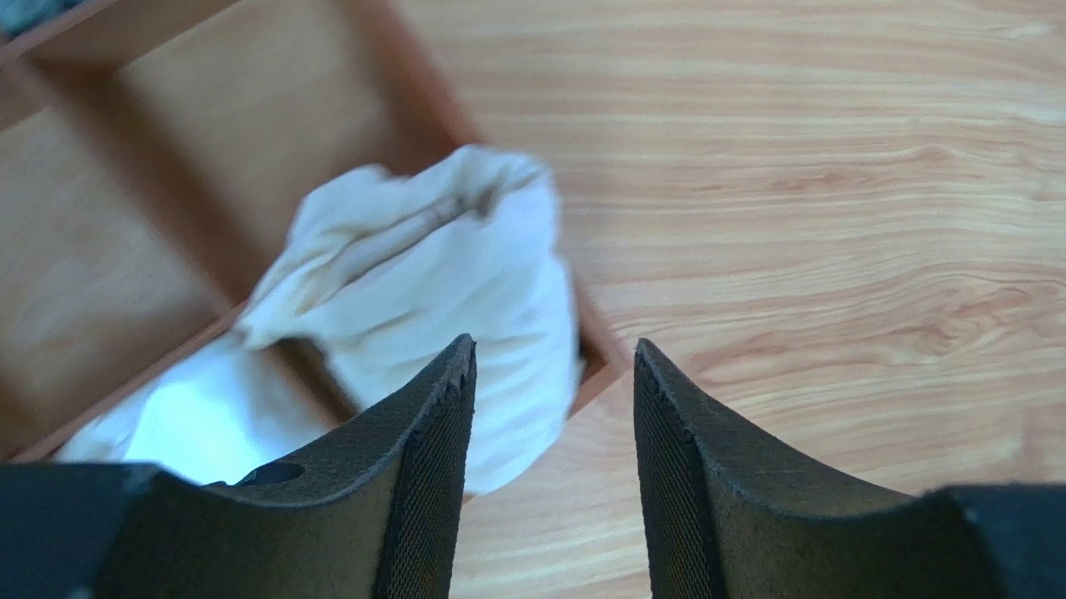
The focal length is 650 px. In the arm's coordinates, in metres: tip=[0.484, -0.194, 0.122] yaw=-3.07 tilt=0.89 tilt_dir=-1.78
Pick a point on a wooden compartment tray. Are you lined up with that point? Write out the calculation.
Wooden compartment tray: at (208, 56)
Where the gripper would land if it went straight down: (511, 332)
Error right in the picture ~ -0.088 m
Error up in the picture ~ 0.088 m
Picture right, in the arm's axes = (cos(yaw), sin(yaw)) = (cos(-3.07), sin(-3.07)) = (-0.997, -0.072)
Picture up, in the arm's axes = (-sin(yaw), cos(yaw)) = (0.072, -0.997)
Move = error right * picture right + error up * picture up = -0.088 * (-0.997, -0.072) + 0.088 * (0.072, -0.997) = (0.094, -0.081) m
New position = tip + move = (0.484, -0.194) + (0.094, -0.081) = (0.578, -0.275) m
Distance to move = sqrt(0.094**2 + (-0.081)**2) = 0.124 m
Lined up (within 0.02 m)? 0.124 >= 0.02, so no
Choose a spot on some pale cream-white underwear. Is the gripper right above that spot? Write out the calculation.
Pale cream-white underwear: at (434, 273)
Where the gripper would land if it went straight down: (511, 332)
Error right in the picture ~ -0.023 m
Error up in the picture ~ 0.018 m
Picture right, in the arm's axes = (cos(yaw), sin(yaw)) = (cos(-3.07), sin(-3.07)) = (-0.997, -0.072)
Picture up, in the arm's axes = (-sin(yaw), cos(yaw)) = (0.072, -0.997)
Move = error right * picture right + error up * picture up = -0.023 * (-0.997, -0.072) + 0.018 * (0.072, -0.997) = (0.024, -0.016) m
New position = tip + move = (0.484, -0.194) + (0.024, -0.016) = (0.508, -0.210) m
Distance to move = sqrt(0.024**2 + (-0.016)**2) = 0.029 m
Lined up (within 0.02 m)? 0.029 >= 0.02, so no
